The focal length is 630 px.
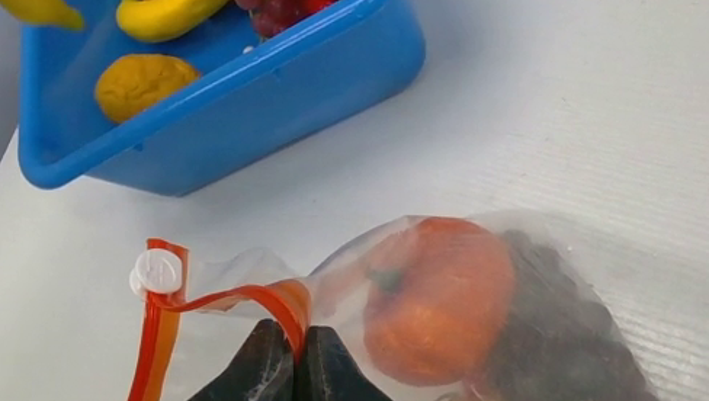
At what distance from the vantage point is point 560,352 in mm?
355

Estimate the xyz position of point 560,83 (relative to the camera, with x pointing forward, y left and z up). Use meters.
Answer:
(0.412, -0.128, 0.072)

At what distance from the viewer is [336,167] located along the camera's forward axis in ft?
1.531

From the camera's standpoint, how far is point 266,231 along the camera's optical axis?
47.5 centimetres

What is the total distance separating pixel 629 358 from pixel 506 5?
24.9 centimetres

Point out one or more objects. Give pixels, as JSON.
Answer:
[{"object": "zipper", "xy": [160, 334]}]

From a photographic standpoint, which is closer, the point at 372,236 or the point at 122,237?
the point at 372,236

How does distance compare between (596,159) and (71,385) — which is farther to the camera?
(71,385)

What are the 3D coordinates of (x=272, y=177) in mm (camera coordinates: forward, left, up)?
(490, 65, 17)

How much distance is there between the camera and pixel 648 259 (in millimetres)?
352

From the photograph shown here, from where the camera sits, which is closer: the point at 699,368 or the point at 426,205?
the point at 699,368

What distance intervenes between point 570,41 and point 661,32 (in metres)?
0.051

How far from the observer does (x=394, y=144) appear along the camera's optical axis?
17.77 inches

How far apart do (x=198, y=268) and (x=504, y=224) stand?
241 mm

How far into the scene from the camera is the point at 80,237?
22.47 inches

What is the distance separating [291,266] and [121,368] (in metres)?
0.177

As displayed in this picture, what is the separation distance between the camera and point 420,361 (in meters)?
0.343

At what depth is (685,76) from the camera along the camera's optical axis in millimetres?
381
